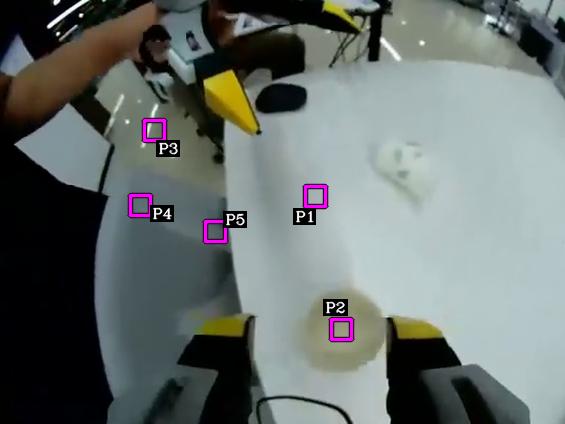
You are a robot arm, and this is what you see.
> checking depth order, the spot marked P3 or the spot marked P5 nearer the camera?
The spot marked P3 and the spot marked P5 differ in depth, and the closer of them is the spot marked P5.
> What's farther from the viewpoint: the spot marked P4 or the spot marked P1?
Of the spot marked P4 and the spot marked P1, the one sitting further away is the spot marked P1.
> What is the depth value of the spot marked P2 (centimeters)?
The estimated depth of the spot marked P2 from the camera is 16.3 cm.
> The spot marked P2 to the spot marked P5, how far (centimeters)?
Measured in 3D, the distance from the spot marked P2 to the spot marked P5 is 24.2 cm.
